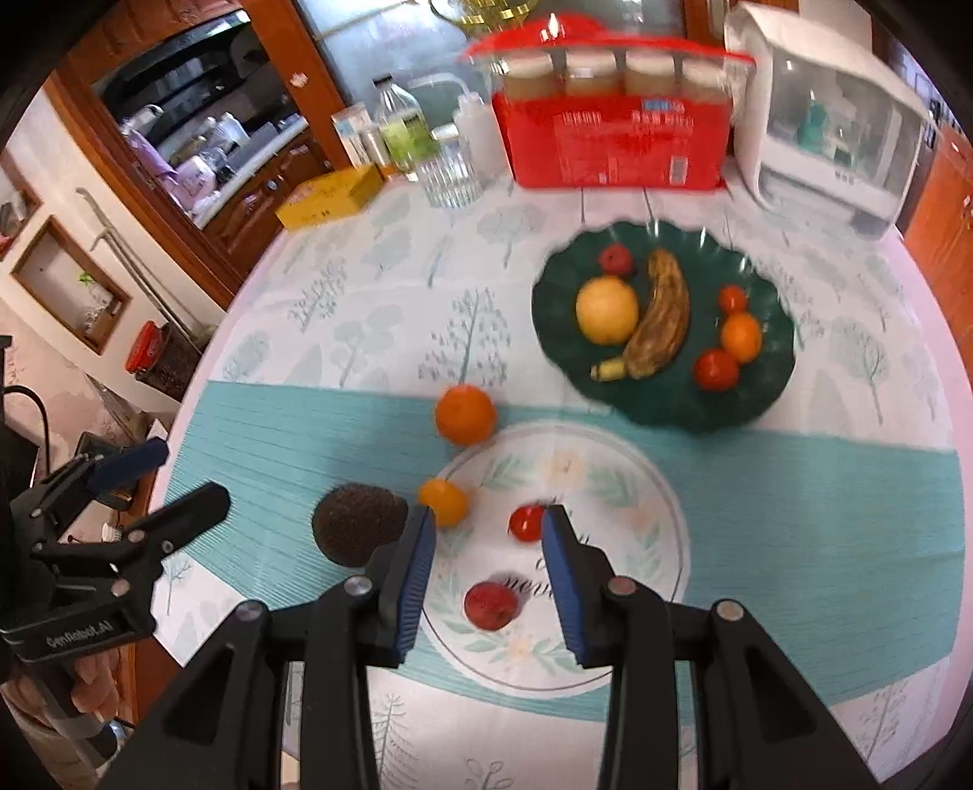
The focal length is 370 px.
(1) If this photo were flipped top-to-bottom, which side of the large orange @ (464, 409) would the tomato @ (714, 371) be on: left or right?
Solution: right
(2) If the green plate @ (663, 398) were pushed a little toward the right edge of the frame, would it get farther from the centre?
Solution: yes
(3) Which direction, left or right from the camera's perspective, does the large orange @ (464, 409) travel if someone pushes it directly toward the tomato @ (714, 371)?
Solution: right
